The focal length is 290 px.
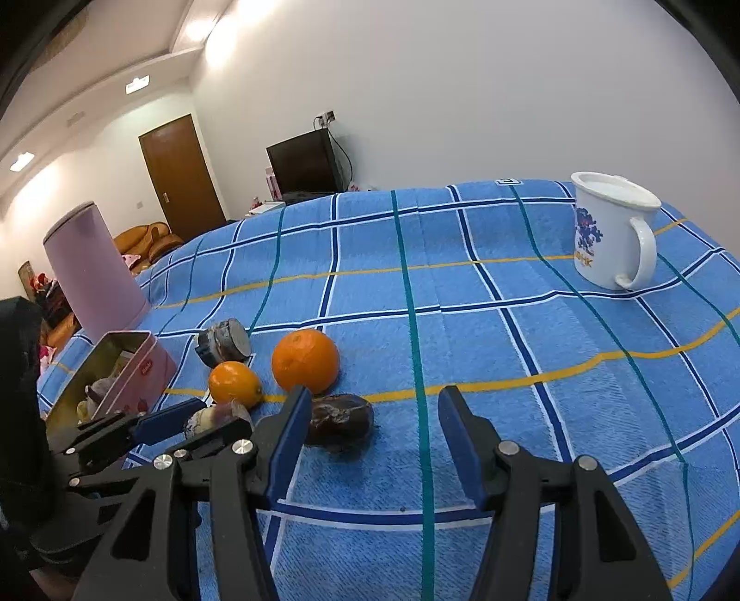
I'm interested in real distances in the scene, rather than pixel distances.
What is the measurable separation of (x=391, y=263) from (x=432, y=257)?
0.152 ft

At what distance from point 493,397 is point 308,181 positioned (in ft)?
6.572

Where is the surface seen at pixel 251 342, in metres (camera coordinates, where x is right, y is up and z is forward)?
(-0.113, -0.022, 0.247)

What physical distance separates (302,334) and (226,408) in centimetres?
7.1

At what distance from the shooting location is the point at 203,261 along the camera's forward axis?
366 millimetres

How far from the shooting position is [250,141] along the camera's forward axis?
7.348 ft

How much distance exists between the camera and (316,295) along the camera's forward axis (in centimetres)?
28.1

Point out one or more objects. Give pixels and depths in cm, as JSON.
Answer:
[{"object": "dark wrinkled passion fruit", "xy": [340, 423], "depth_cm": 13.2}]

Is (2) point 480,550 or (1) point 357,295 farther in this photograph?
(1) point 357,295

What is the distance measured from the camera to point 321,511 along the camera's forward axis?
0.121m

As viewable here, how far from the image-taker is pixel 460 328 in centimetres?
20.6

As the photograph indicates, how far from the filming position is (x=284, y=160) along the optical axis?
1816mm

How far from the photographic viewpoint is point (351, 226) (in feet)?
1.093

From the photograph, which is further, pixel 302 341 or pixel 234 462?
pixel 302 341

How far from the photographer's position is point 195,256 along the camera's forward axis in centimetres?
37.5

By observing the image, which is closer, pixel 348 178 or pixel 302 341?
pixel 302 341

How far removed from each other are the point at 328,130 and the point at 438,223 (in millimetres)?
1568

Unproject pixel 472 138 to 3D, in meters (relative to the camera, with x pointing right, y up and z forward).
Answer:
(0.445, 0.812, 1.035)
